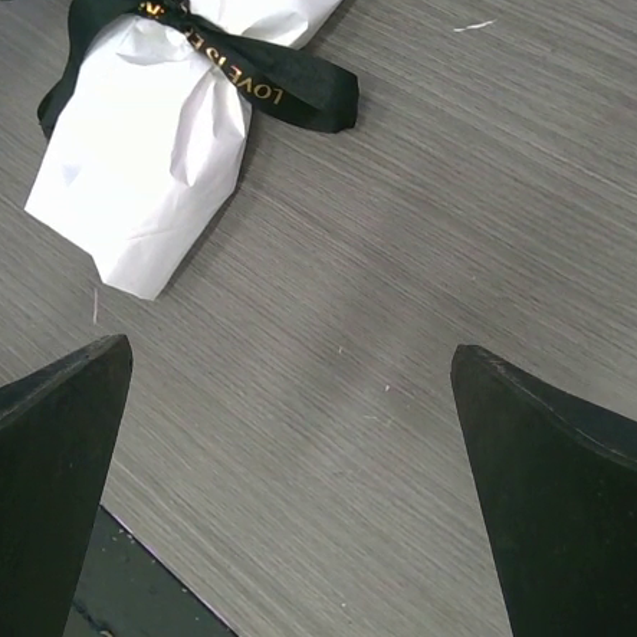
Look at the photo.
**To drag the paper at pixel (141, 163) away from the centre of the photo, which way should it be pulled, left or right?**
left

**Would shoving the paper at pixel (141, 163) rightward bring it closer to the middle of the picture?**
yes

